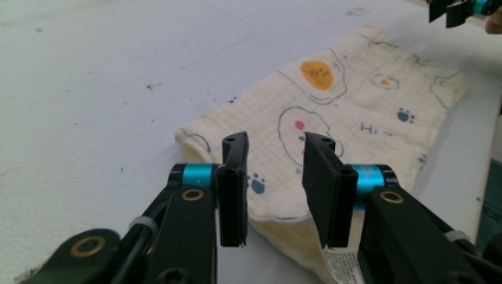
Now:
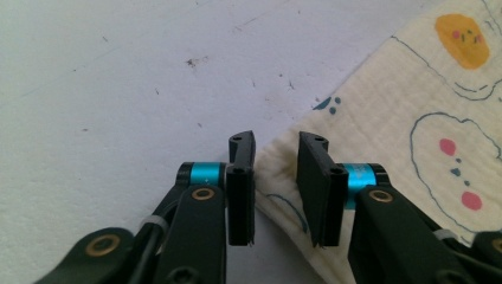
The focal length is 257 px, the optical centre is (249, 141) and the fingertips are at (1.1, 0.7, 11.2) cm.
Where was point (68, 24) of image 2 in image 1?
[64, 63]
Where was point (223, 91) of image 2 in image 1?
[169, 103]
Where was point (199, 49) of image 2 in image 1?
[155, 79]
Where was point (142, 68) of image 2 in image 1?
[116, 89]
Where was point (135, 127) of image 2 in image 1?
[110, 122]
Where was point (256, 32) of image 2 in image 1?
[195, 70]
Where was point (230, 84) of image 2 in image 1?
[174, 99]
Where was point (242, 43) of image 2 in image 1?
[184, 75]
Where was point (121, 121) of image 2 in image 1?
[100, 119]
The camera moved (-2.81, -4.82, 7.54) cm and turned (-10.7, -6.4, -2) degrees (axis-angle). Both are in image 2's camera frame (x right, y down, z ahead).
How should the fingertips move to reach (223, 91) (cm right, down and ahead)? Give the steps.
In image 1: (169, 103)
Lens distortion: small
Without the rotation = (169, 103) rotated by (10.7, 6.4, 2) degrees = (199, 51)
Shift in y = 51 - 91 = -40 px
Pixels from centre = 51 - 141 = -90 px
Depth = (focal length * move down - pixels from centre * move ahead) / shift = (257 * (-4.82) - (-90) * 7.54) / (-40) = (-1238.74 - (-678.6)) / (-40) = -560.14 / (-40) = 14.0 cm
Right of the camera = (x - centre x) * depth / focal length = (223 - 249) * 14.0 / 257 = -1.4 cm
Down from the camera = (y - centre y) * depth / focal length = (91 - 141) * 14.0 / 257 = -2.7 cm
From the fingertips = (right, down, depth) - fingertips = (-1.4, -2.7, 14.0) - (1.1, 0.7, 11.2) = (-2.5, -3.4, 2.8) cm
Would closing now pinch that exact spot? no
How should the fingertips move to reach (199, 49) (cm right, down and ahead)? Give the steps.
In image 1: (155, 79)
Lens distortion: small
Without the rotation = (155, 79) rotated by (10.7, 6.4, 2) degrees = (185, 25)
Shift in y = 25 - 49 = -24 px
Pixels from centre = 25 - 141 = -116 px
Depth = (focal length * move down - pixels from centre * move ahead) / shift = (257 * (-4.82) - (-116) * 7.54) / (-24) = (-1238.74 - (-874.64)) / (-24) = -364.1 / (-24) = 15.2 cm
Right of the camera = (x - centre x) * depth / focal length = (199 - 249) * 15.2 / 257 = -3.0 cm
Down from the camera = (y - centre y) * depth / focal length = (49 - 141) * 15.2 / 257 = -5.4 cm
From the fingertips = (right, down, depth) - fingertips = (-3.0, -5.4, 15.2) - (1.1, 0.7, 11.2) = (-4.1, -6.1, 4.0) cm
Would closing now pinch that exact spot? no
